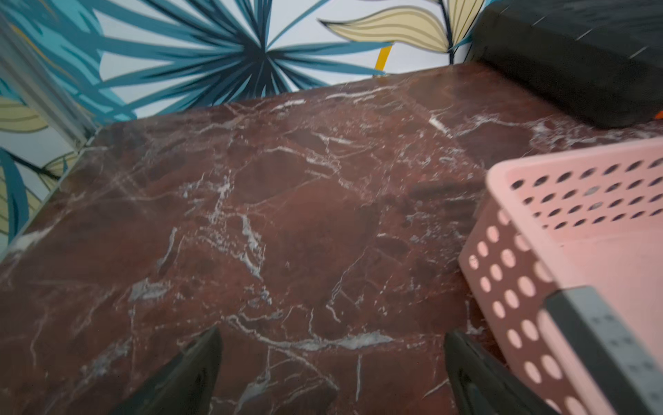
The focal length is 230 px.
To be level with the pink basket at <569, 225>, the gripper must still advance 8.4 centimeters.
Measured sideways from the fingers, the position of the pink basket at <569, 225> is 17.6 centimeters to the right.
